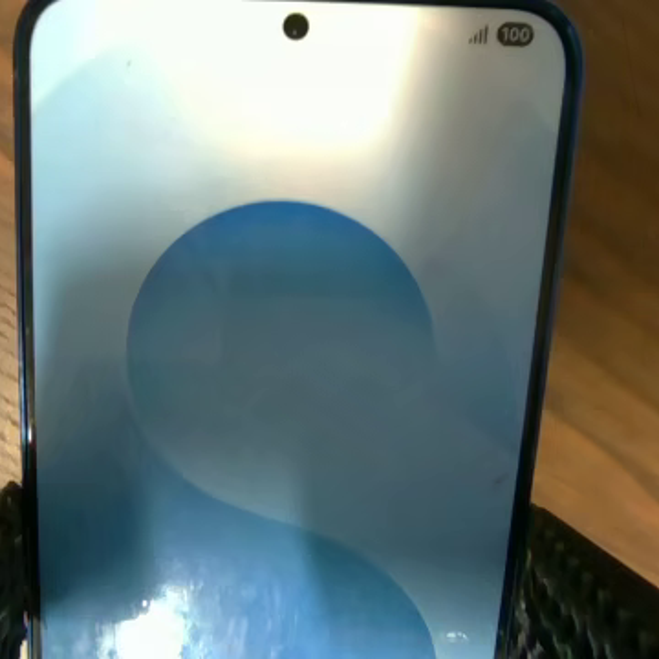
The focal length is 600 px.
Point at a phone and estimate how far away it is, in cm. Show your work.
Pixel: (293, 163)
Opposite edges: (21, 329), (548, 329)
Size in pixels = 548 - 21 = 527 px
Physical size ~ 7.3 cm
Depth = focal length * physical size / size in pixels = 600 * 7.3 / 527 = 8.3 cm
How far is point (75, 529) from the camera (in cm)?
8.6
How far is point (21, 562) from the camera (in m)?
0.09
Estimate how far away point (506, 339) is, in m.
0.08
